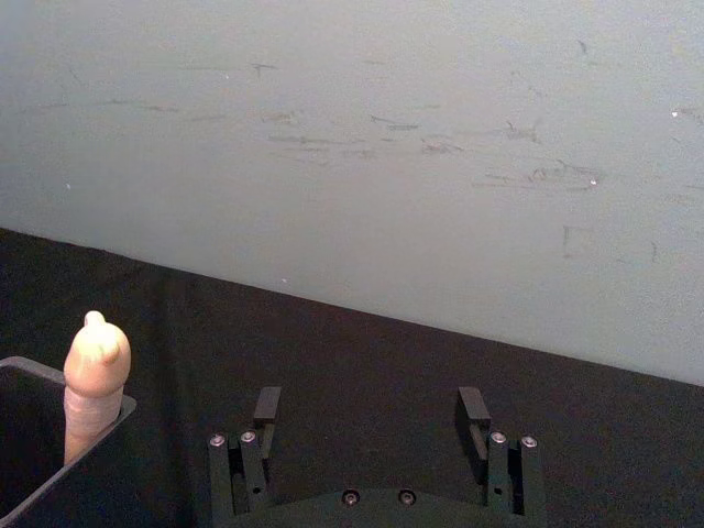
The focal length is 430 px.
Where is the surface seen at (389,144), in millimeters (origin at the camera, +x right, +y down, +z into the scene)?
(34, -100, 363)

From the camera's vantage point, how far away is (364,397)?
0.326 m

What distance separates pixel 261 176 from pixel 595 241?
0.976ft

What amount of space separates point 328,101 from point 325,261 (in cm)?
15.1

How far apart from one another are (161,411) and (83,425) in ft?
0.620

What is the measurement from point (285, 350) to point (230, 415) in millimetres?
77

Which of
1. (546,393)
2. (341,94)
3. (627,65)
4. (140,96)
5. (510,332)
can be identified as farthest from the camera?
(140,96)

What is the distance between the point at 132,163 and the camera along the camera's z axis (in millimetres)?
466

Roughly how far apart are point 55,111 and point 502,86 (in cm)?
46.4

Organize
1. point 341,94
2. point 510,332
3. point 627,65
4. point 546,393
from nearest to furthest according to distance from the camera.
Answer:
1. point 627,65
2. point 546,393
3. point 341,94
4. point 510,332

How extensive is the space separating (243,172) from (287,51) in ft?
0.394

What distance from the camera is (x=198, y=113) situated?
1.356 feet

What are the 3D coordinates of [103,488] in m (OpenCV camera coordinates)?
(-0.078, 0.072, 0.136)

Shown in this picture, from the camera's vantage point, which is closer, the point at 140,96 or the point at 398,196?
the point at 398,196

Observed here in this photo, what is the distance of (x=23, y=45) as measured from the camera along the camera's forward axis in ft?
1.474

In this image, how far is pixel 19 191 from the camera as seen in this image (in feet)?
1.800

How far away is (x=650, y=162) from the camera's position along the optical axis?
302mm

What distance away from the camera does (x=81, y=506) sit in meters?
0.127

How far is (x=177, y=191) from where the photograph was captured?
461 millimetres

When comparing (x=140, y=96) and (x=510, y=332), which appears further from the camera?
(x=140, y=96)

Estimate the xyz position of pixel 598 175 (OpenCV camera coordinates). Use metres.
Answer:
(0.184, -0.066, 0.317)

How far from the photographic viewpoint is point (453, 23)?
30.8 cm
